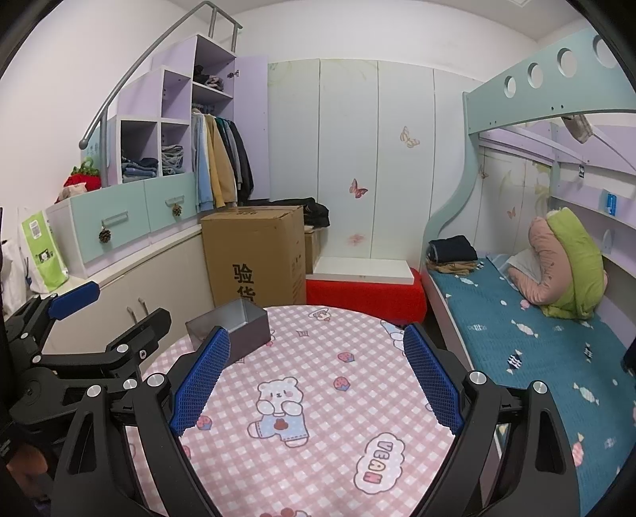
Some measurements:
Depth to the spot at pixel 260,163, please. About 155.4 centimetres.
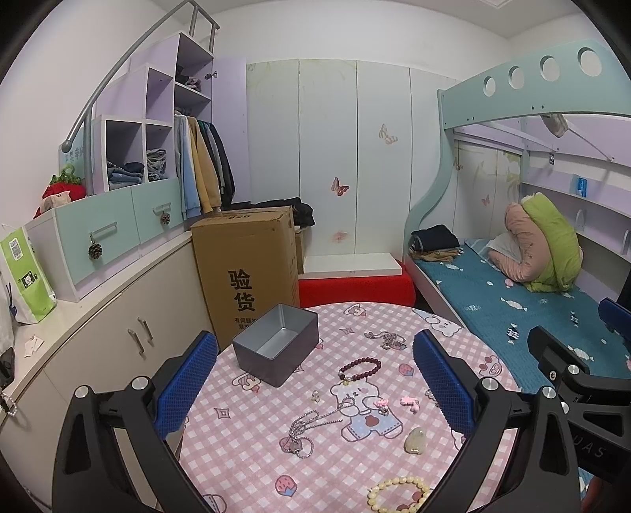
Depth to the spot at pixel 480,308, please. About 96.1 centimetres.
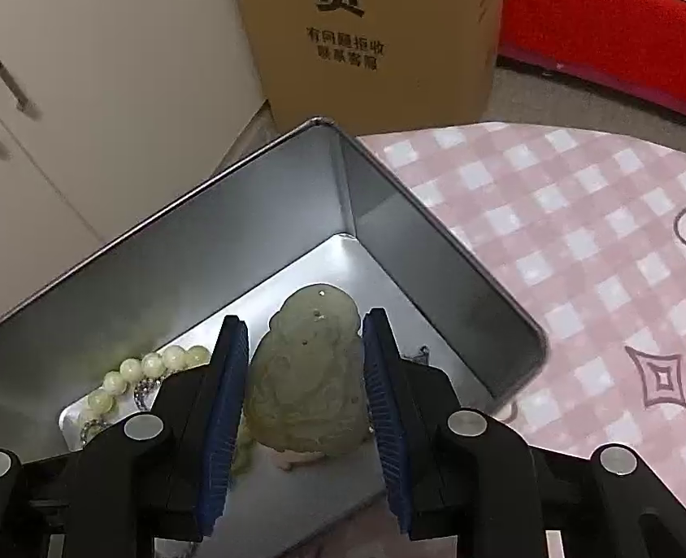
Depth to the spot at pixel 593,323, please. About 17.1 centimetres.
